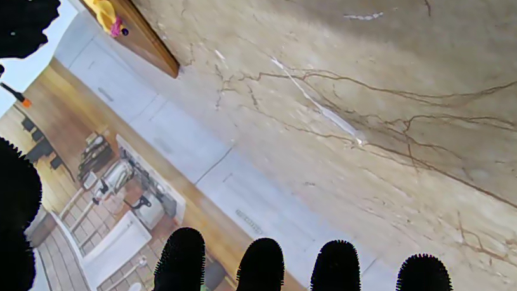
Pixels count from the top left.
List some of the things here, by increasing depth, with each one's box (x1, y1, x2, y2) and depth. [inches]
white cabinet: [197, 150, 344, 287]; 27.9 in
white cabinet: [130, 96, 229, 183]; 34.6 in
white cabinet: [70, 40, 157, 122]; 41.5 in
white cabinet: [54, 11, 102, 69]; 47.0 in

